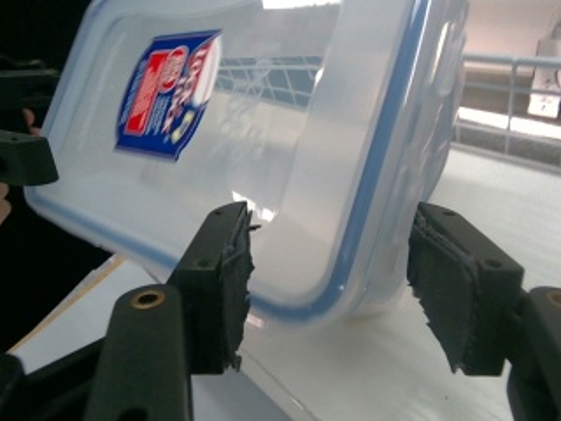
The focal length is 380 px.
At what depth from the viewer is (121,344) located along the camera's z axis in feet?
0.178

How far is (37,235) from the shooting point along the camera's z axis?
115.4 cm

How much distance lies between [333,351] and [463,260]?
0.951 feet

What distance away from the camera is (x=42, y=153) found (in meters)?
0.181

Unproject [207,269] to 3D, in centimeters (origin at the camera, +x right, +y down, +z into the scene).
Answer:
(-1.3, 1.0, 6.8)

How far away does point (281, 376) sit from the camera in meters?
0.339

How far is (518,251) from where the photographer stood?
1.181 feet

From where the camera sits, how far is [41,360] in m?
0.472

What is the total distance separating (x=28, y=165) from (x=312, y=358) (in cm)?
26.6

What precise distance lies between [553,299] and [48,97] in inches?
10.89

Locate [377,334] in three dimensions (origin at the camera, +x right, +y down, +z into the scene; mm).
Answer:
(87, 110, 335)

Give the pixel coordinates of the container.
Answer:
[277, 158]

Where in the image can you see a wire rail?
(558, 71)

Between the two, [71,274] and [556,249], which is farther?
[71,274]

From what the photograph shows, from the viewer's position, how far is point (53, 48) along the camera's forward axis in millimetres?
1033

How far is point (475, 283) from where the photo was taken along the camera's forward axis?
0.221 feet

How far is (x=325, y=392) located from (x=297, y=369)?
0.033 metres

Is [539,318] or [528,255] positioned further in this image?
[528,255]

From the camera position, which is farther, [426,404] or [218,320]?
[426,404]
